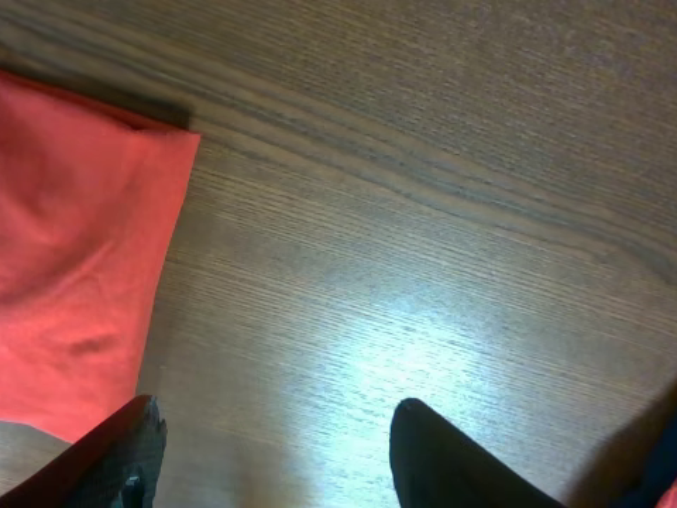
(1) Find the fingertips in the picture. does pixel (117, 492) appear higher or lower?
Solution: Lower.
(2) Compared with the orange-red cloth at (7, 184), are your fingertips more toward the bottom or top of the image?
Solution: Bottom.
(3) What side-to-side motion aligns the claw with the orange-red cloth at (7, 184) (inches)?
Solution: 5.3 in left.
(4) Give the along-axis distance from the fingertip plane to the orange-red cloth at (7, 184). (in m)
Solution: About 0.149 m.
